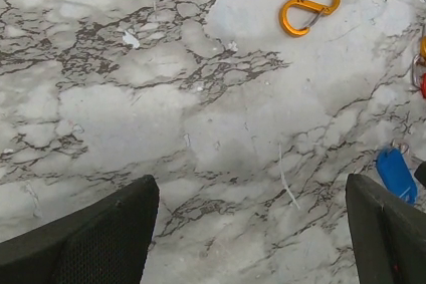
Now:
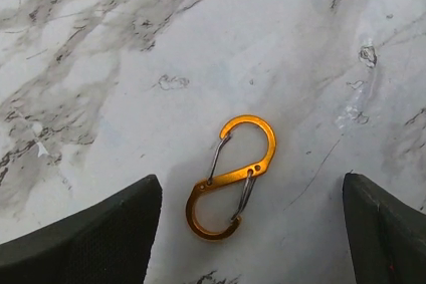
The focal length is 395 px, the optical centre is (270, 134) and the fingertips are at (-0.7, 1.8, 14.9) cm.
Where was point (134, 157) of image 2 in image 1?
out of view
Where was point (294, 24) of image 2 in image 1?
out of view
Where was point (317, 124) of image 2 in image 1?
[354, 10]
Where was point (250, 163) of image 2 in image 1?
[324, 4]
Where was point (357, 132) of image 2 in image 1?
[368, 26]
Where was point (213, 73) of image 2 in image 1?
out of view
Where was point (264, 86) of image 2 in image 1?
out of view
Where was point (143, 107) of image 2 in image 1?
out of view
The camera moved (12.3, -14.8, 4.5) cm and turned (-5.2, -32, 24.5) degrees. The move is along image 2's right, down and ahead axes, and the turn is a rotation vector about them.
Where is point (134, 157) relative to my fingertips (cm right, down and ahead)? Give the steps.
Match in image 1: out of view, so can't triangulate
Depth ≈ 15.9 cm
Right of the camera = (x - centre x) × depth / focal length = (134 - 270) × 15.9 / 395 = -5.5 cm
Down from the camera = (y - centre y) × depth / focal length = (157 - 134) × 15.9 / 395 = 0.9 cm
From the fingertips = (right, down, depth) - fingertips = (-5.5, 0.9, 15.9) - (-0.7, 1.8, 14.9) = (-4.8, -0.9, 1.0) cm
Between the fingers? maybe
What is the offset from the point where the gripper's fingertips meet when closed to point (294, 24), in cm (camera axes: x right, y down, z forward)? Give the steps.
Match in image 1: out of view, so can't triangulate
Depth ≈ 15.8 cm
Right of the camera = (x - centre x) × depth / focal length = (294 - 270) × 15.8 / 395 = 1.0 cm
Down from the camera = (y - centre y) × depth / focal length = (24 - 134) × 15.8 / 395 = -4.4 cm
From the fingertips = (right, down, depth) - fingertips = (1.0, -4.4, 15.8) - (-0.7, 1.8, 14.9) = (1.7, -6.2, 0.9) cm
Between the fingers? no
